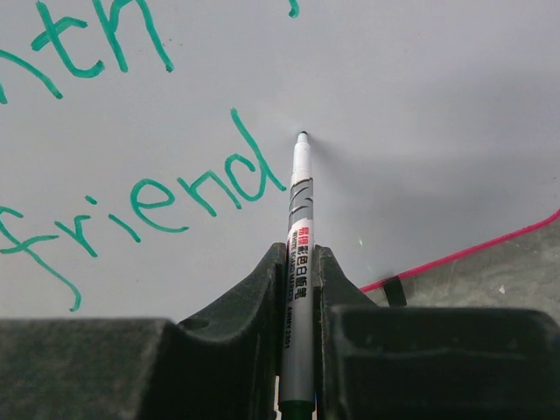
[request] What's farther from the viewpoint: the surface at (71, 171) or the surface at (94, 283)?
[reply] the surface at (94, 283)
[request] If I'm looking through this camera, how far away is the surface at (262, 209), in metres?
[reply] 0.214 meters
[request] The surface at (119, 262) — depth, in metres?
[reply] 0.225 meters
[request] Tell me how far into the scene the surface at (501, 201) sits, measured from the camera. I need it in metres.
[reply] 0.232 meters
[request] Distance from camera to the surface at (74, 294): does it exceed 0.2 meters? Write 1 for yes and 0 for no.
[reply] 1
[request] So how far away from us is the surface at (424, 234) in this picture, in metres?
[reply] 0.241 meters
